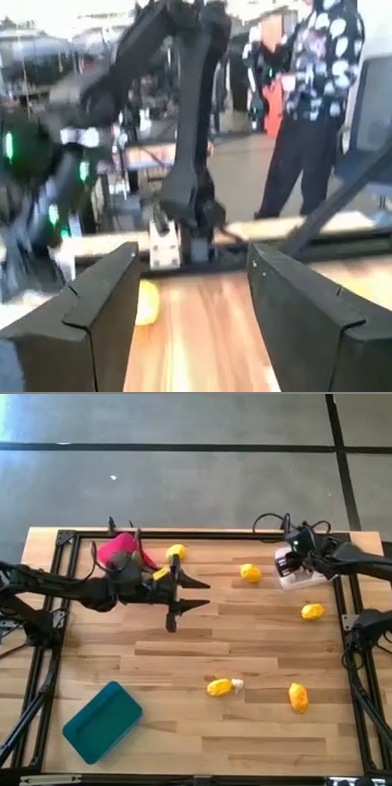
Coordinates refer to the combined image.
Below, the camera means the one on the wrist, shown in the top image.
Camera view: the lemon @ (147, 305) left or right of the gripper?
Pretty sure it's left.

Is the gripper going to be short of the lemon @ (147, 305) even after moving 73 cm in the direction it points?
nope

